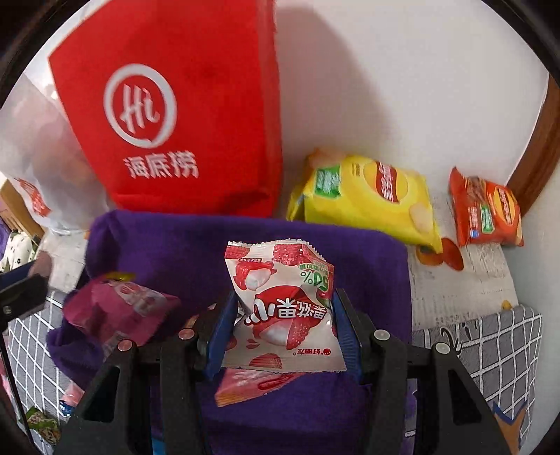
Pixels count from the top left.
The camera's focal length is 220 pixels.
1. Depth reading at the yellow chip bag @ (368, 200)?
The image puts the yellow chip bag @ (368, 200) at a depth of 213 mm.
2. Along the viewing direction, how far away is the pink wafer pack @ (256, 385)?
From the lens, the pink wafer pack @ (256, 385) is about 115 mm away.
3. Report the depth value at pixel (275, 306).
The camera is separated from pixel (275, 306) by 95 mm.
